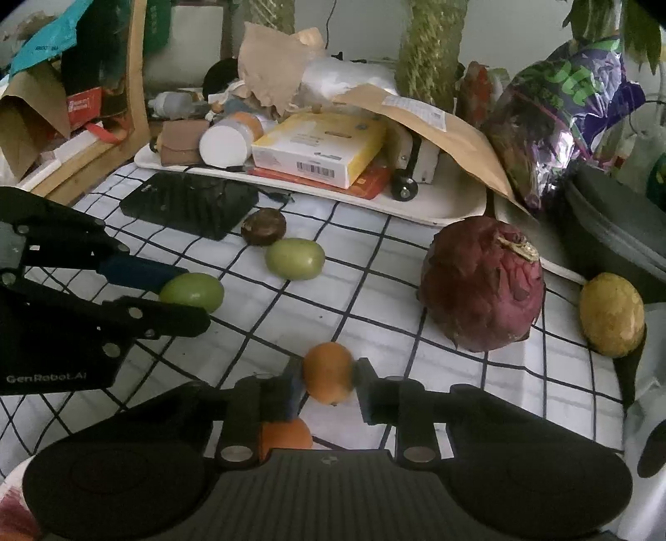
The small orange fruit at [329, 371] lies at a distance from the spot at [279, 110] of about 28.5 centimeters.
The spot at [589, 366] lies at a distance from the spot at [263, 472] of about 22.9 centimeters.
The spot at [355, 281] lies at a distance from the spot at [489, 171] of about 14.8 centimeters.
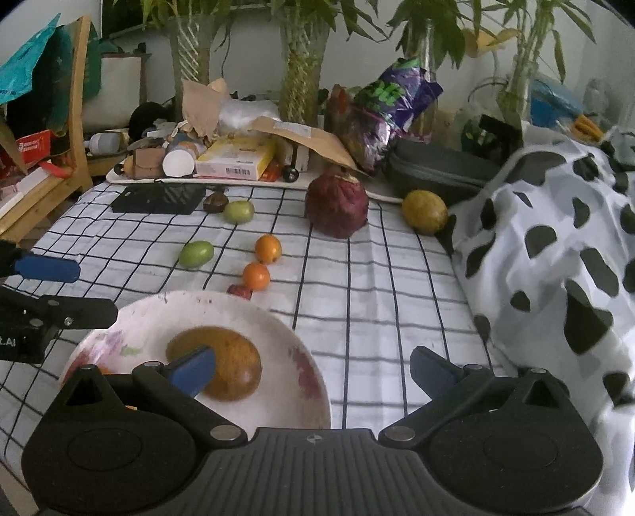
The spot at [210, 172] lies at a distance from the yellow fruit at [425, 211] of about 32.5 centimeters.
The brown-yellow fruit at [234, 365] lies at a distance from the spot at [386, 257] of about 21.7 centimeters.
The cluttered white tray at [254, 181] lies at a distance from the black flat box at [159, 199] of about 14.3 centimeters.
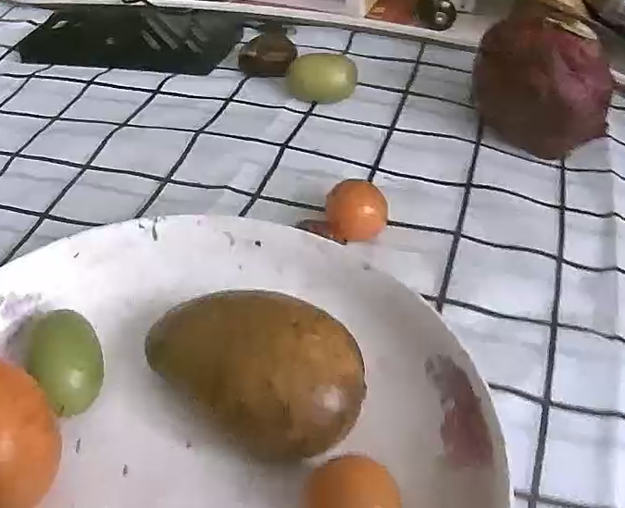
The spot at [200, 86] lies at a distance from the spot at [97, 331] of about 20.0 centimeters.
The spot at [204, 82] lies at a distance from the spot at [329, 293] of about 21.1 centimeters.
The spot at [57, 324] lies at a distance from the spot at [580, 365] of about 19.1 centimeters.
